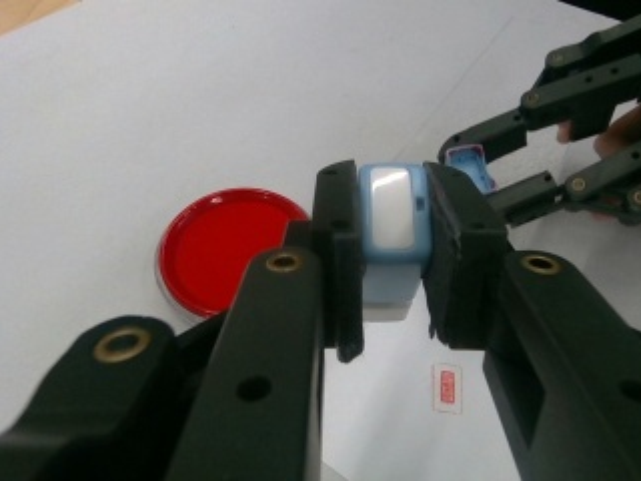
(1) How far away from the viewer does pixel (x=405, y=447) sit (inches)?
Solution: 7.0
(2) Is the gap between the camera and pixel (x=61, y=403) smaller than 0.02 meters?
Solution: No
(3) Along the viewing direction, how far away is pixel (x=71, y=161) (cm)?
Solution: 26.5
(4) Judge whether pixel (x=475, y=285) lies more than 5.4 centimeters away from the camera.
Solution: Yes
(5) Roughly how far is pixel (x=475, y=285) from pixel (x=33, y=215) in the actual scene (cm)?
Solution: 24.3
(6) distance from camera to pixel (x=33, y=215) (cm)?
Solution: 24.3
